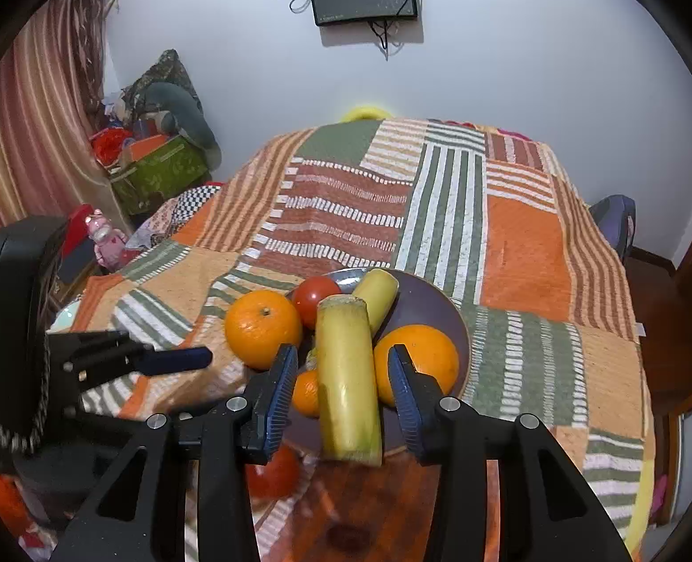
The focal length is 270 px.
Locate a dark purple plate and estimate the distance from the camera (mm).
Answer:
(442, 298), 242 mm

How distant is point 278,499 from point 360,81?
1262 mm

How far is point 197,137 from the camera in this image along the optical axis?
1.17 m

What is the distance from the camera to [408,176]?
379 millimetres

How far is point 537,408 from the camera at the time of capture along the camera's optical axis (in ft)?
0.53

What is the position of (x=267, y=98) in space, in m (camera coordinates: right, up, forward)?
(-0.370, 0.873, 1.059)

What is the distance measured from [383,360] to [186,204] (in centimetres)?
84.2

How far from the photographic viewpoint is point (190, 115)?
1.07 meters

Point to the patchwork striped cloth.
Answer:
[521, 254]

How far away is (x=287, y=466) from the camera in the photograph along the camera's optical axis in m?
0.14

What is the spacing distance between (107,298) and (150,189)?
1126 mm

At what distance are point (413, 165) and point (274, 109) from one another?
3.462ft

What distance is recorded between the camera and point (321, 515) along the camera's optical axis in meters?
0.13

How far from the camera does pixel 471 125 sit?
449 millimetres

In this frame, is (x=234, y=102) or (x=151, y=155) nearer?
(x=151, y=155)

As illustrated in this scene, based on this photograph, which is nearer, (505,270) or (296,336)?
(296,336)

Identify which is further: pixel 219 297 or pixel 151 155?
pixel 151 155

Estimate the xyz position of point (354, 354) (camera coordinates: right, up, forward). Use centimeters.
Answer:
(0.6, -4.5, 16.5)

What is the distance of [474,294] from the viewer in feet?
0.88
